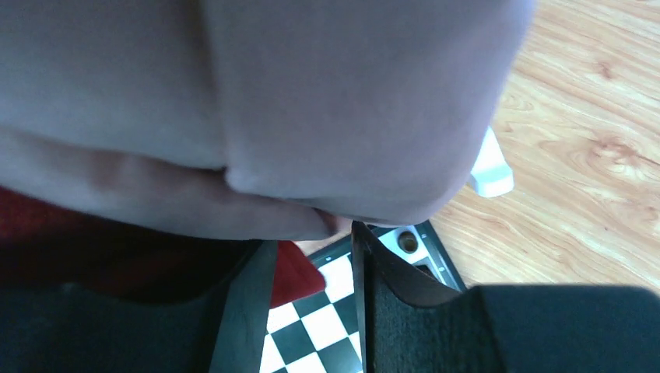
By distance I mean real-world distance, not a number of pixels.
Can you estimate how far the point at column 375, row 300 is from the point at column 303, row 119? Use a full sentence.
The distance from the point at column 303, row 119 to the point at column 375, row 300 is 42 mm.
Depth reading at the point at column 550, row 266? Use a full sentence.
The camera is separated from the point at column 550, row 266 by 288 mm.
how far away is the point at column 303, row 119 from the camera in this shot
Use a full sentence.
The point at column 303, row 119 is at a depth of 68 mm.
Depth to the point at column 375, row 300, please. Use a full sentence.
The distance between the lens and the point at column 375, row 300 is 72 mm.
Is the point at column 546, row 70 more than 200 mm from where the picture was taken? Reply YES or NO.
YES
